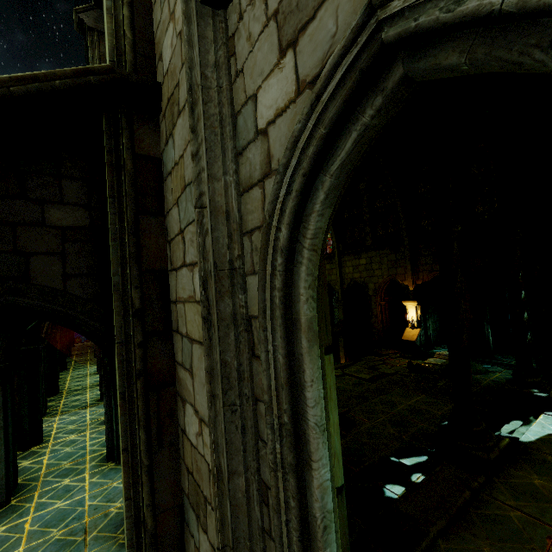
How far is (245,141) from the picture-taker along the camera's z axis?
229cm

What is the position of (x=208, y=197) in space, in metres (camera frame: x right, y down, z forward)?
(-0.58, -0.67, 2.38)

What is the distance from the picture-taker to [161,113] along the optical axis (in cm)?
329

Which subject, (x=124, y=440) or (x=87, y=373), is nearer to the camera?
(x=124, y=440)

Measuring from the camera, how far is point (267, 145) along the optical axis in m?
2.04

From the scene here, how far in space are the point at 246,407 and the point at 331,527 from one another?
101cm

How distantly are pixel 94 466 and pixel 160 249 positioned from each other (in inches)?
317

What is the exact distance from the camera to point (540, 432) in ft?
22.0

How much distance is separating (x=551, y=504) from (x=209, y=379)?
6.44 m

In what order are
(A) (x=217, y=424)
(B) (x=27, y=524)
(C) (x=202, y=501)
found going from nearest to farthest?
(A) (x=217, y=424)
(C) (x=202, y=501)
(B) (x=27, y=524)

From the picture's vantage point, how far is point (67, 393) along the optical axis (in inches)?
556

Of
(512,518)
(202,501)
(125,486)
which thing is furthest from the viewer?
(512,518)

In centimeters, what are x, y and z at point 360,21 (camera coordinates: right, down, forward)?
(39, -117, 127)

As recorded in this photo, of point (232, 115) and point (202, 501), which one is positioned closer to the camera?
point (232, 115)

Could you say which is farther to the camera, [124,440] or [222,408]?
[124,440]

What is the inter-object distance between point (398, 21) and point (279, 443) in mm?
2540

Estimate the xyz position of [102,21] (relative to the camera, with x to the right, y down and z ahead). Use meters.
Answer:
(-5.33, -7.79, 8.47)

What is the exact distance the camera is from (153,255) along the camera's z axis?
10.6 feet

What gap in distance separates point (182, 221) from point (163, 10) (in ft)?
7.83

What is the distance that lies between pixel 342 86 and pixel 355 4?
1.10ft

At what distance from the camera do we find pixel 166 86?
3029mm

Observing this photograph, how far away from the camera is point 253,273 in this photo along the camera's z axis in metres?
2.28

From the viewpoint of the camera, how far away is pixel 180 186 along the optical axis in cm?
277
